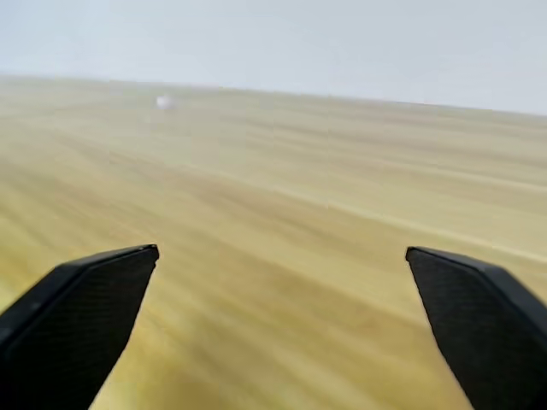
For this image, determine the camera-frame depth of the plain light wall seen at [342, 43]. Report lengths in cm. 47.8 centimetres
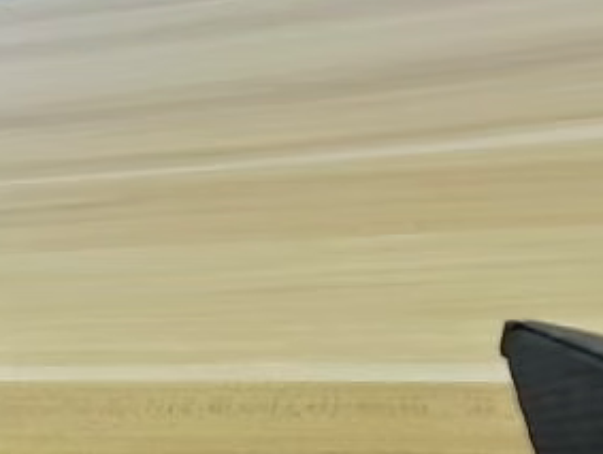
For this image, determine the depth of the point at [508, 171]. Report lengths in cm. 24.2 centimetres
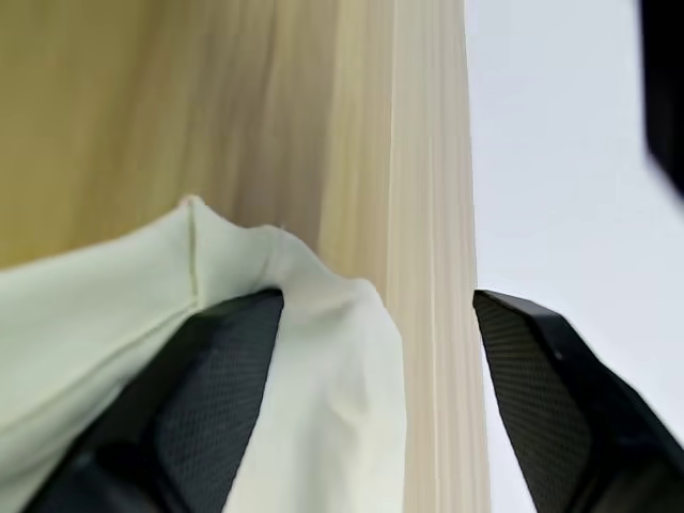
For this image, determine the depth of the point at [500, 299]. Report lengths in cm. 8.5 centimetres
